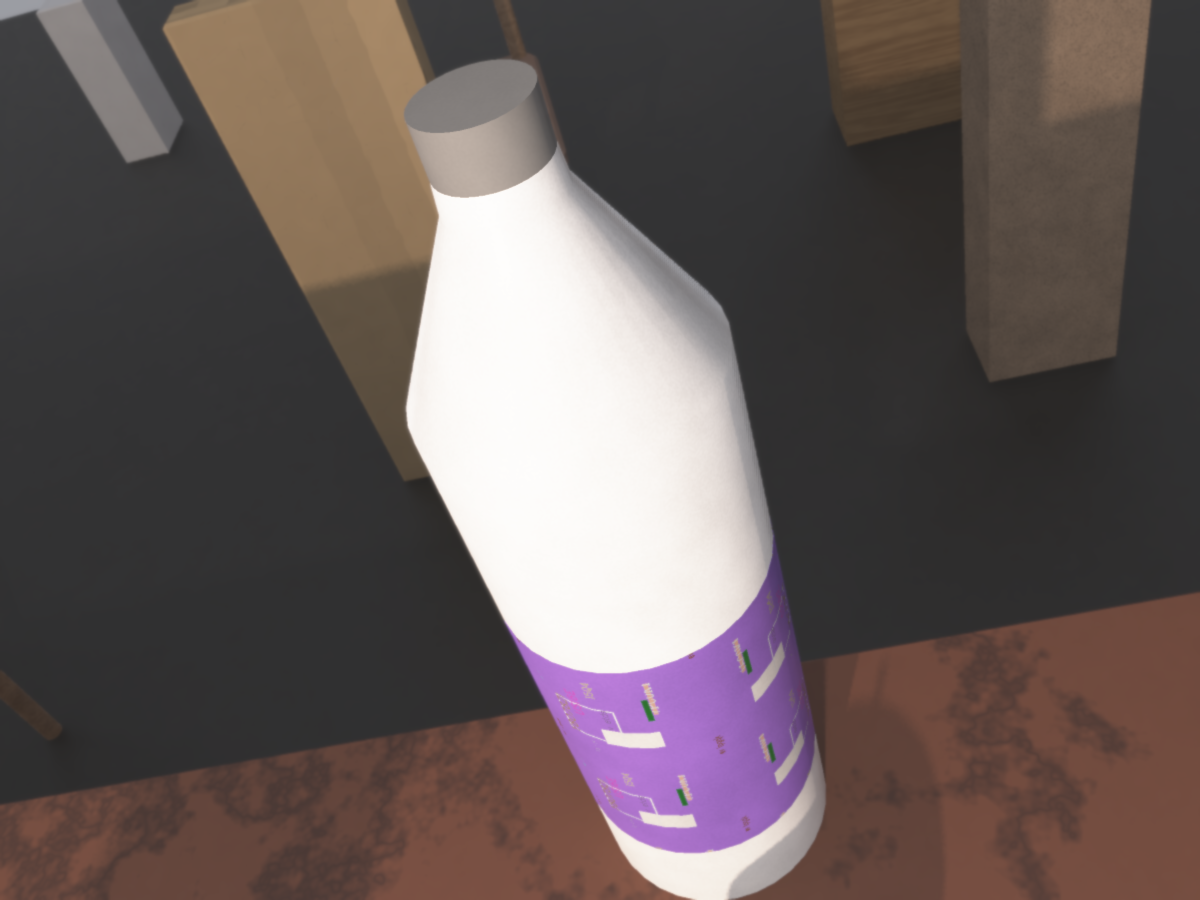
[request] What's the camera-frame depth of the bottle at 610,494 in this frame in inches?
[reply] ~10.5 inches
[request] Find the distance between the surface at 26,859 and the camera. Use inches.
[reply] ~20.2 inches
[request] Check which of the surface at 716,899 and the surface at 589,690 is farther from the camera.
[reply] the surface at 716,899
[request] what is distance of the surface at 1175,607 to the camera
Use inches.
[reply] ~18.1 inches
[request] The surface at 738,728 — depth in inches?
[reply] ~13.7 inches
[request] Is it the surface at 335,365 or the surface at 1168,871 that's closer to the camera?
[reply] the surface at 1168,871
